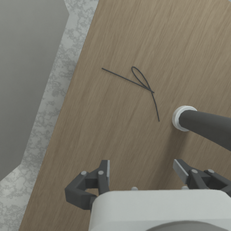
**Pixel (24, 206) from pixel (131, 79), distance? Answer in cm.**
approx 143.1 cm

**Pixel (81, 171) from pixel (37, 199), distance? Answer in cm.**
approx 18.1 cm

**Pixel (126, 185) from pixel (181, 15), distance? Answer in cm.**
approx 60.6 cm

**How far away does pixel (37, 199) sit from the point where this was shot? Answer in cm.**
Its depth is about 42.3 cm.

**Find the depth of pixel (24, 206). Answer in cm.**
Depth: 106.4 cm.

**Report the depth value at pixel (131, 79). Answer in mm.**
Pixel (131, 79) sits about 390 mm away.

